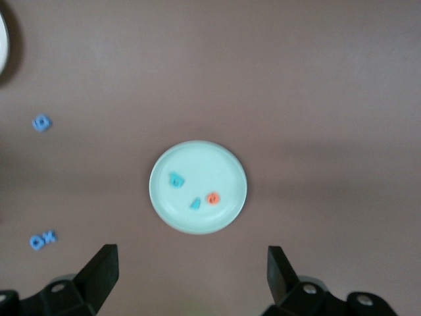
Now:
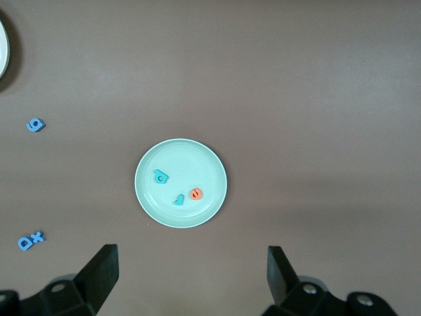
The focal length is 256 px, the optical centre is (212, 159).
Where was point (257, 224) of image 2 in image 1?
[275, 230]
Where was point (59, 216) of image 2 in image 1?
[70, 217]
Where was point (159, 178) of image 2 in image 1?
[174, 181]
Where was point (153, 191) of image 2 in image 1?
[168, 195]
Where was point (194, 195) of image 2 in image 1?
[211, 200]
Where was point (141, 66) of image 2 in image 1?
[155, 60]
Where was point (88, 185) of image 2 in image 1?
[99, 187]
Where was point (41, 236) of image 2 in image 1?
[52, 236]
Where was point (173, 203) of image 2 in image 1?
[189, 207]
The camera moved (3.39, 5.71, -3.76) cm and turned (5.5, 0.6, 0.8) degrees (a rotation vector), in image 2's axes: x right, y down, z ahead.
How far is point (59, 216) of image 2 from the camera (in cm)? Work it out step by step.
Same point in image 1: (70, 217)
Lens distortion: small
Corrected for the turn = (70, 217) rotated by (-5.5, -0.6, -0.8) degrees = (64, 246)
Parallax in y = 246 - 216 = 30 px
Pixels from centre = 246 - 159 = 87 px
Depth = (focal length · move down - pixels from centre · move ahead) / parallax = (256 · 5.71 - 87 · (-3.76)) / 30 = (1461.76 - (-327.12)) / 30 = 1788.88 / 30 = 59.6 cm
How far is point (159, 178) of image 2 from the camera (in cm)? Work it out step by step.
Same point in image 1: (174, 181)
Lens distortion: small
Corrected for the turn = (174, 181) rotated by (-5.5, -0.6, -0.8) degrees = (171, 207)
Parallax in y = 207 - 178 = 29 px
Pixels from centre = 207 - 159 = 48 px
Depth = (focal length · move down - pixels from centre · move ahead) / parallax = (256 · 5.71 - 48 · (-3.76)) / 29 = (1461.76 - (-180.48)) / 29 = 1642.24 / 29 = 56.6 cm
